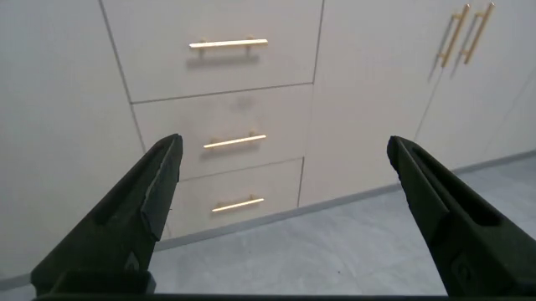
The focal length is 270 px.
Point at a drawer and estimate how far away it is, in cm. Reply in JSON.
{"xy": [172, 71], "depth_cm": 51.4}
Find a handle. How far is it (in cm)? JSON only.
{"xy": [456, 16], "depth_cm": 64.8}
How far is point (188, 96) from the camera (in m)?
0.553
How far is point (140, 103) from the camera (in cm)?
53.0
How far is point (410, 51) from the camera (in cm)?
67.0
